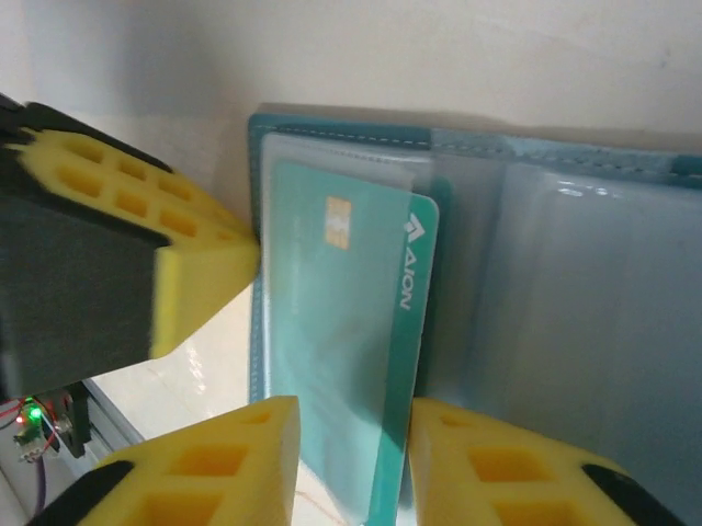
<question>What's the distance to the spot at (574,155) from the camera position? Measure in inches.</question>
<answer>3.0</answer>
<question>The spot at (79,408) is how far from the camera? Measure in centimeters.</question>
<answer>29.6</answer>
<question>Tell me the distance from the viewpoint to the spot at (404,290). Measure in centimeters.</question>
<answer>9.2</answer>
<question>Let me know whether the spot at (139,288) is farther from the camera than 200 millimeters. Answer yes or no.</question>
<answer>no</answer>
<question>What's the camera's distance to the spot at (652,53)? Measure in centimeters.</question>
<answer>6.6</answer>
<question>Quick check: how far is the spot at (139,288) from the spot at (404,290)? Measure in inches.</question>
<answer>2.4</answer>
